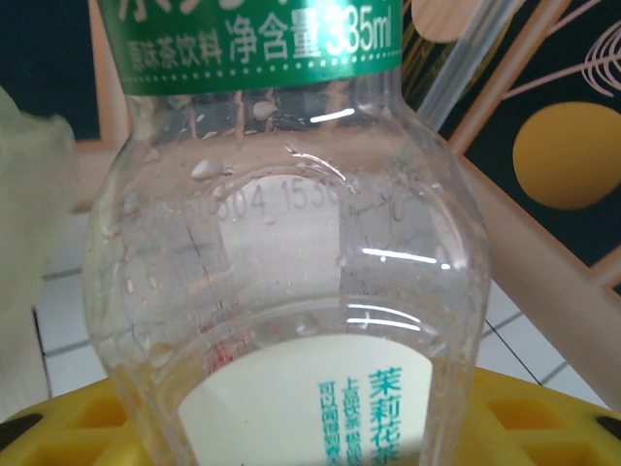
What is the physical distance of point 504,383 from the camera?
2.99 inches

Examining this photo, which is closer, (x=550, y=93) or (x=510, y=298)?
(x=550, y=93)

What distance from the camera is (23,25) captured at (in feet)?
1.18

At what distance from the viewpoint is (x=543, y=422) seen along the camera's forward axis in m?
0.07

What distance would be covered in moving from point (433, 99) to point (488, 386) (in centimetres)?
79.8

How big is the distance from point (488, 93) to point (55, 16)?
68.3cm

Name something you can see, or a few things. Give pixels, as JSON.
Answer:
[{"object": "clear bottle", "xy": [292, 252]}]

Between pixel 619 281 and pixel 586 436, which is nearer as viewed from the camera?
pixel 586 436

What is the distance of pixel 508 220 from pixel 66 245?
2.436 ft

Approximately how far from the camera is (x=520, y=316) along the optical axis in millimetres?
672

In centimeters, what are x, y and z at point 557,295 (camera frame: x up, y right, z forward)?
(-10.9, 45.0, 68.7)

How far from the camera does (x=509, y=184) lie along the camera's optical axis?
2.370 ft

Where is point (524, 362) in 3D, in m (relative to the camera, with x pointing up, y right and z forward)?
(-0.202, 0.342, 0.603)

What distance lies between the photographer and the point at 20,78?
39.0 centimetres

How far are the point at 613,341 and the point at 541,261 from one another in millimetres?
164

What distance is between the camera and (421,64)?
698 mm

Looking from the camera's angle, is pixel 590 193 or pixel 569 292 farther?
pixel 569 292

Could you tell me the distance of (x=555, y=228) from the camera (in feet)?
2.20
